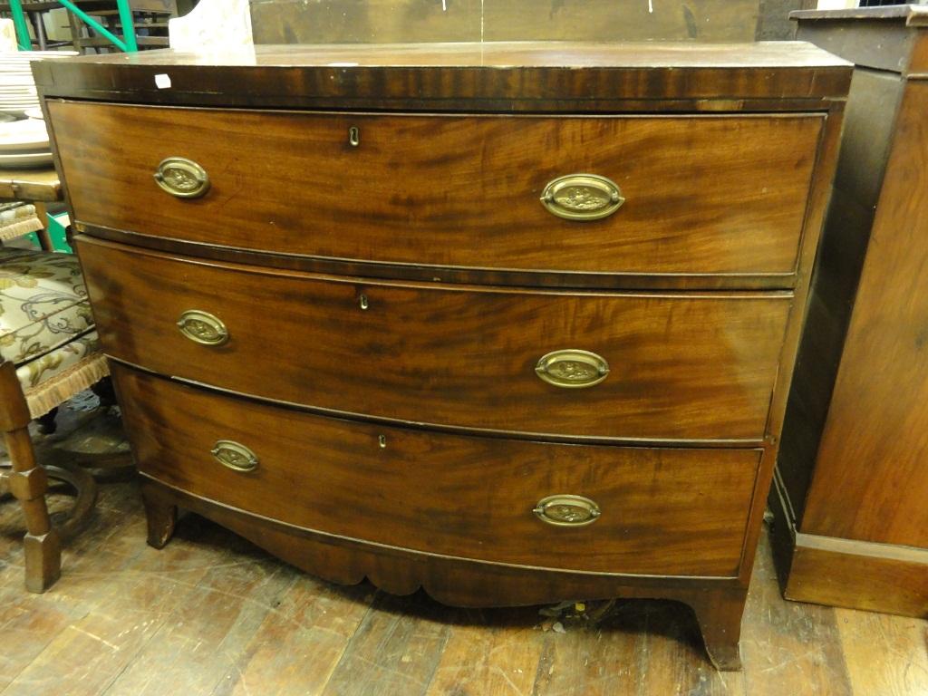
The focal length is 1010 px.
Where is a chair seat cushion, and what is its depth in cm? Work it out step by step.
Pixel: (58, 361)
Edge pixels: (20, 382), (99, 339)
Apparent size = sqrt((99 - 20)**2 + (382 - 339)**2) = 90 px
Physical size ~ 14.4 cm
Distance from the camera = focal length * physical size / apparent size = 1010 * 14.4 / 90 = 161.6 cm
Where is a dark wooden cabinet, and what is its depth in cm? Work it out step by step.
Pixel: (459, 305)
Edge pixels: (81, 249), (794, 350)
Apparent size = sqrt((794 - 81)**2 + (350 - 249)**2) = 720 px
Physical size ~ 96.2 cm
Distance from the camera = focal length * physical size / apparent size = 1010 * 96.2 / 720 = 134.9 cm
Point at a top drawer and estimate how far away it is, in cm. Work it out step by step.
Pixel: (455, 185)
Edge pixels: (65, 168), (806, 196)
Apparent size = sqrt((806 - 65)**2 + (196 - 168)**2) = 742 px
Physical size ~ 92.3 cm
Distance from the camera = focal length * physical size / apparent size = 1010 * 92.3 / 742 = 125.6 cm
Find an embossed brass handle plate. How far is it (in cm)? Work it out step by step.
Pixel: (582, 197)
Edge pixels: (541, 197), (623, 198)
Apparent size = sqrt((623 - 541)**2 + (198 - 197)**2) = 82 px
Physical size ~ 10.0 cm
Distance from the camera = focal length * physical size / apparent size = 1010 * 10.0 / 82 = 123.2 cm
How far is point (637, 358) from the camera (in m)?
1.317
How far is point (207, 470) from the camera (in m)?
1.642
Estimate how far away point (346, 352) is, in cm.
140.6
